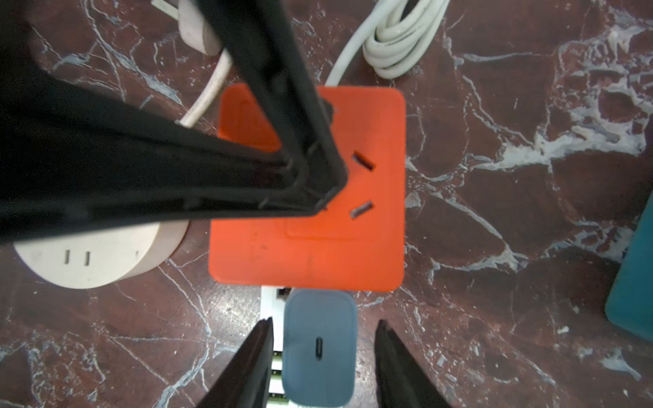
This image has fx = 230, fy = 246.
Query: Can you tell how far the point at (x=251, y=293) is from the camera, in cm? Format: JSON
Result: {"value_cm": 16.0}
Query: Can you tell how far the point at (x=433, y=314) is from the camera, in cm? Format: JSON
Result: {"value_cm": 15.5}
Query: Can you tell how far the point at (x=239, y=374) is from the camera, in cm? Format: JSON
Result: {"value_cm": 6.6}
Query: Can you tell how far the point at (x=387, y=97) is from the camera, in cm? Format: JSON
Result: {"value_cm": 7.0}
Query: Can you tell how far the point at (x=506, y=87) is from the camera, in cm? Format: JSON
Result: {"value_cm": 15.8}
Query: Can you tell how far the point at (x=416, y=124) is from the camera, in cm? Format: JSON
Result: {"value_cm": 16.0}
